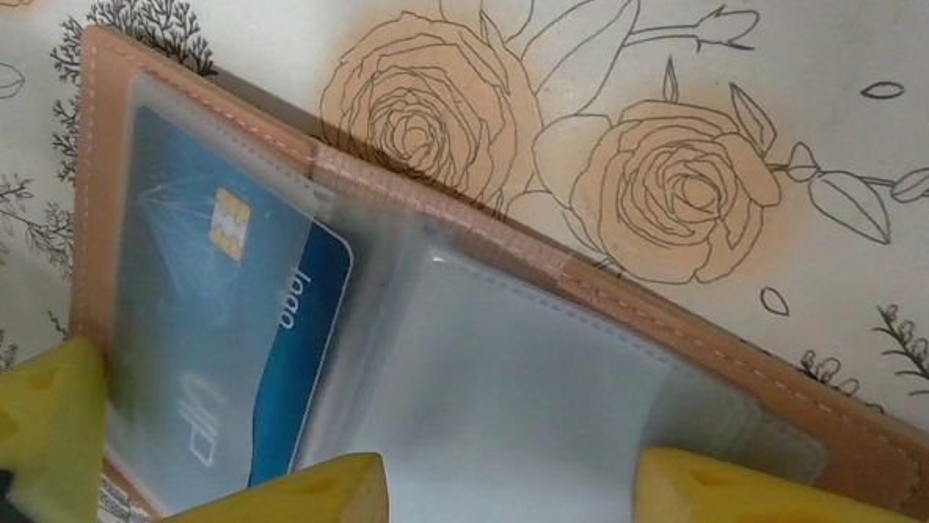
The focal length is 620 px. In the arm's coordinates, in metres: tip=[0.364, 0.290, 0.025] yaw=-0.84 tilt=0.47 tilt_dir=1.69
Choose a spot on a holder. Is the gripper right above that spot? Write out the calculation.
Holder: at (691, 324)
Going straight down, the gripper lands at: (533, 455)
Offset right in the image ~ 0.024 m
Offset up in the image ~ 0.024 m
Image right, in the arm's axes = (cos(yaw), sin(yaw)) = (cos(-0.84), sin(-0.84)) = (0.667, -0.745)
Image up, in the arm's axes = (-sin(yaw), cos(yaw)) = (0.745, 0.667)
Move = offset right * image right + offset up * image up = 0.024 * (0.667, -0.745) + 0.024 * (0.745, 0.667) = (0.034, -0.002) m
Goal = tip + move = (0.364, 0.290) + (0.034, -0.002) = (0.398, 0.288) m
Length of the move = sqrt(0.034**2 + (-0.002)**2) = 0.034 m
Lined up (within 0.02 m)? 0.034 >= 0.02, so no
